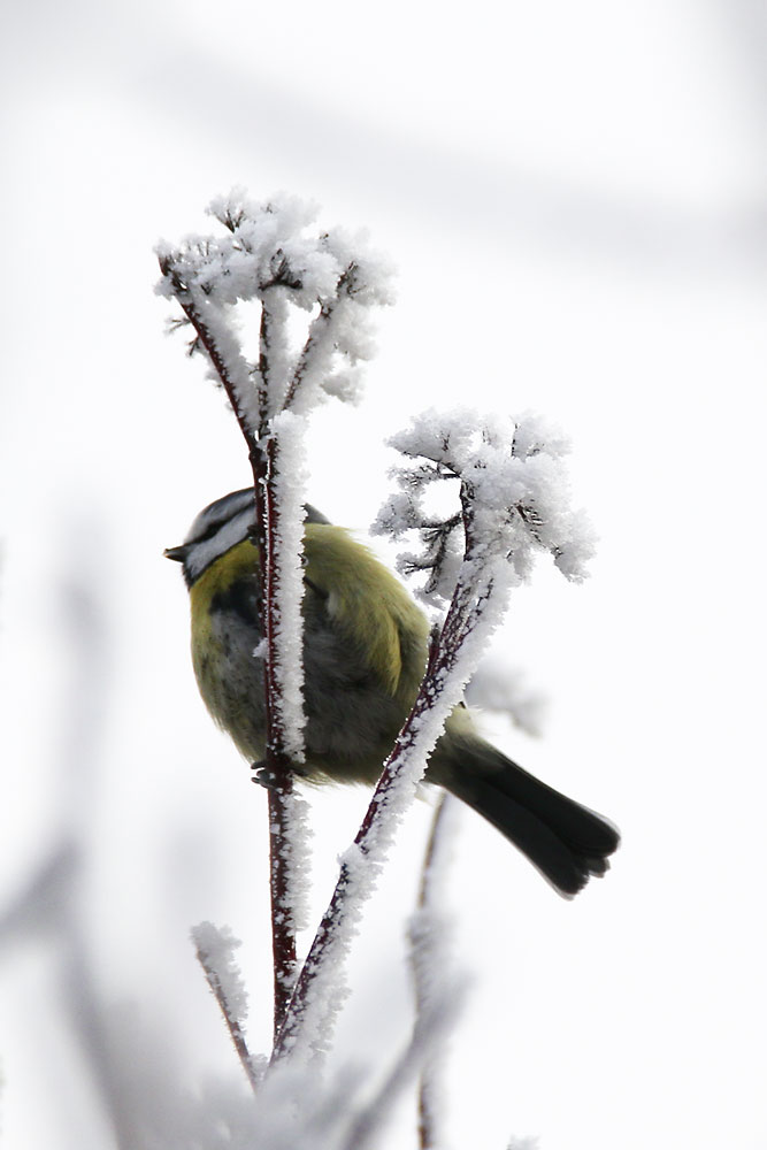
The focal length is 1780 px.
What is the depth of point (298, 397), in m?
0.175
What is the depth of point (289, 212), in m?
0.174
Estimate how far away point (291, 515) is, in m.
0.174
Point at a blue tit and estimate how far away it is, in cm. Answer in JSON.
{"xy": [362, 684], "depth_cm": 34.4}
